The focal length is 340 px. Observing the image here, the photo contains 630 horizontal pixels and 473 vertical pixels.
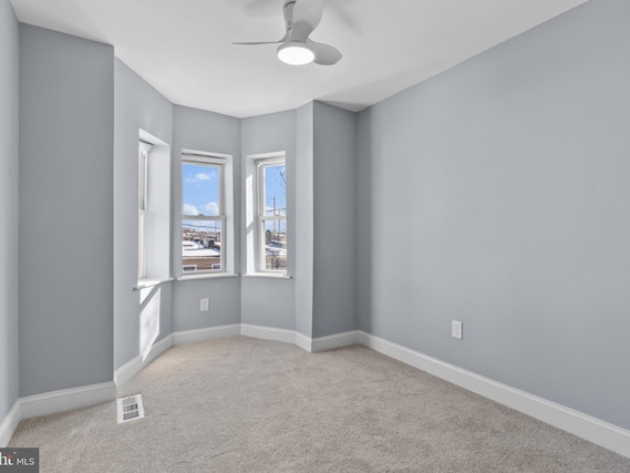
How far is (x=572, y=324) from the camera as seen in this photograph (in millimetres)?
2020

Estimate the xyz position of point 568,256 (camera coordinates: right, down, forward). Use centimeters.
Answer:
(152, 12, 204)

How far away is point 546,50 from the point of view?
215 centimetres

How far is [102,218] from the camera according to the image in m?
2.44

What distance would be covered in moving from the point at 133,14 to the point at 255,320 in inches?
118

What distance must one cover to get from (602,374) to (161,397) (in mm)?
2809

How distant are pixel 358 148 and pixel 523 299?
223 cm

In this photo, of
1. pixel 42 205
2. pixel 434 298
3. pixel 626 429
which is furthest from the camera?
pixel 434 298

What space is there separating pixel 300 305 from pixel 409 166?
5.85 ft

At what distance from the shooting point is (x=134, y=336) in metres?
2.90

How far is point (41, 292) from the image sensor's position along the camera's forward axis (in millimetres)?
2255

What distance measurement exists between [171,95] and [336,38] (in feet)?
6.14

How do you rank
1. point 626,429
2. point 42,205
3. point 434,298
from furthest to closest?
1. point 434,298
2. point 42,205
3. point 626,429

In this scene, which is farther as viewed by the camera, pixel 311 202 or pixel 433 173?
pixel 311 202

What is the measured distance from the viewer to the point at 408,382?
8.96 feet

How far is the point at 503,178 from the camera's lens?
7.90 ft

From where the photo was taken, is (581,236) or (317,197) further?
(317,197)

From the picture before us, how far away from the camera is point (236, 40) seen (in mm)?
2413

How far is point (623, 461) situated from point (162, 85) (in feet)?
13.6

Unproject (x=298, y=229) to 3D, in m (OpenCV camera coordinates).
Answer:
(-0.18, -0.07, 3.73)

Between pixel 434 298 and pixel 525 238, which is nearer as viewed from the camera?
pixel 525 238

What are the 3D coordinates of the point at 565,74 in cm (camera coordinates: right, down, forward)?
(151, -98, 206)

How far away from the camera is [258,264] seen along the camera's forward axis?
4.12 metres
